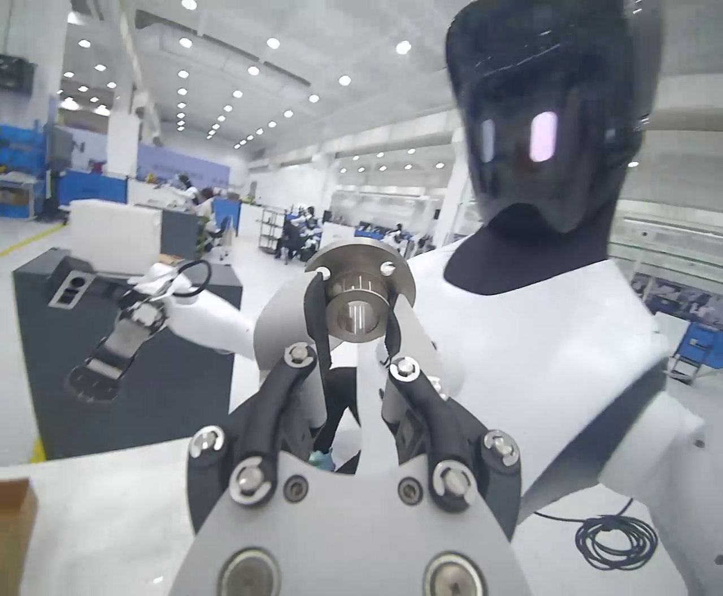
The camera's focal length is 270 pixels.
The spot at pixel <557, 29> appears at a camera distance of 168 millimeters.
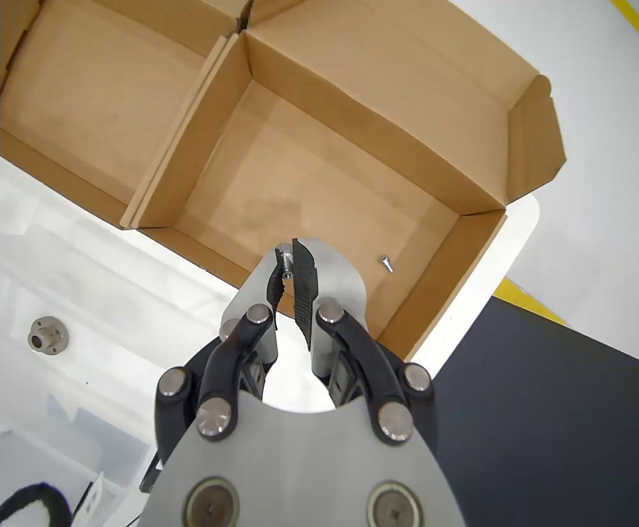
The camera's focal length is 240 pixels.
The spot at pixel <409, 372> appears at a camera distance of 71 millimeters.
